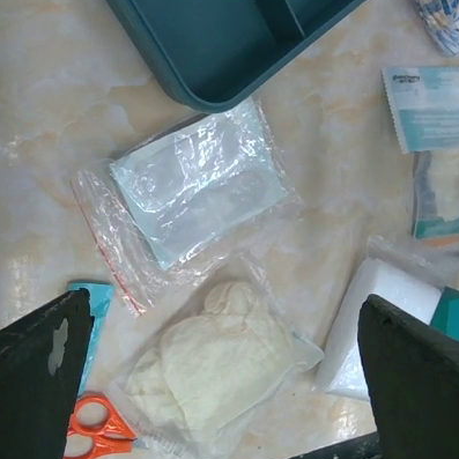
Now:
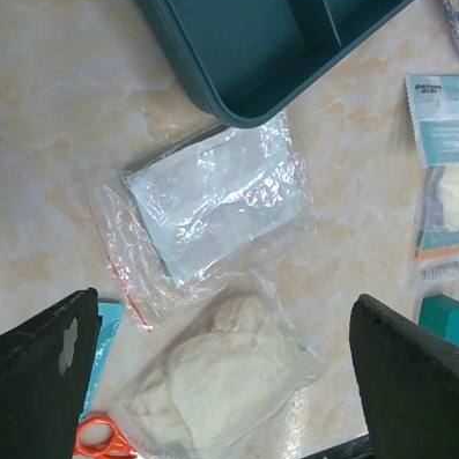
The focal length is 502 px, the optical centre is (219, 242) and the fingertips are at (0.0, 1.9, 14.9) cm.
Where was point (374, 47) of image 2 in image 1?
[346, 41]
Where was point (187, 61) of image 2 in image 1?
[153, 54]
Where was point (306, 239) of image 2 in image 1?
[292, 227]
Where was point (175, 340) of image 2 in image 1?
[166, 323]
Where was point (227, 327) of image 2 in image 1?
[216, 310]
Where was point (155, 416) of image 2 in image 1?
[148, 396]
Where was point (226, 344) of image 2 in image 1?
[216, 326]
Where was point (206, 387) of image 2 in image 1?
[197, 368]
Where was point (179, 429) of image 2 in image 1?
[172, 409]
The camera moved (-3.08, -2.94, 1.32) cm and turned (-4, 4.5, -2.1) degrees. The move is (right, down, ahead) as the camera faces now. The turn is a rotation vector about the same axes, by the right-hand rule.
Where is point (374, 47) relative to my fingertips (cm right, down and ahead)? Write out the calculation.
Match in image 1: (346, 41)
Lens distortion: small
With the camera's turn undone = (346, 41) rotated by (4, -4.5, 2.1) degrees = (316, 7)
Disparity in x = 316 - 374 = -58 px
Pixels from centre = 316 - 219 = 97 px
Depth = (focal length * move right - pixels from centre * move ahead) / disparity = (502 * (-3.08) - 97 * 1.32) / (-58) = (-1546.16 - 128.04) / (-58) = -1674.2 / (-58) = 28.9 cm
Right of the camera = (x - centre x) * depth / focal length = (374 - 219) * 28.9 / 502 = 8.9 cm
Down from the camera = (y - centre y) * depth / focal length = (47 - 242) * 28.9 / 502 = -11.2 cm
Offset = (right, down, depth) - fingertips = (8.9, -11.2, 28.9) - (0.0, 1.9, 14.9) = (8.9, -13.1, 14.0) cm
If I closed now, would that point be between the fingertips? no
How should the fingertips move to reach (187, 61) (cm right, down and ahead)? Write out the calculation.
Match in image 1: (153, 54)
Lens distortion: small
With the camera's turn undone = (153, 54) rotated by (4, -4.5, 2.1) degrees = (118, 7)
Disparity in x = 118 - 187 = -69 px
Pixels from centre = 118 - 219 = -101 px
Depth = (focal length * move right - pixels from centre * move ahead) / disparity = (502 * (-3.08) - (-101) * 1.32) / (-69) = (-1546.16 - (-133.32)) / (-69) = -1412.84 / (-69) = 20.5 cm
Right of the camera = (x - centre x) * depth / focal length = (187 - 219) * 20.5 / 502 = -1.3 cm
Down from the camera = (y - centre y) * depth / focal length = (61 - 242) * 20.5 / 502 = -7.4 cm
Offset = (right, down, depth) - fingertips = (-1.3, -7.4, 20.5) - (0.0, 1.9, 14.9) = (-1.3, -9.3, 5.6) cm
If I closed now, would that point be between the fingertips? no
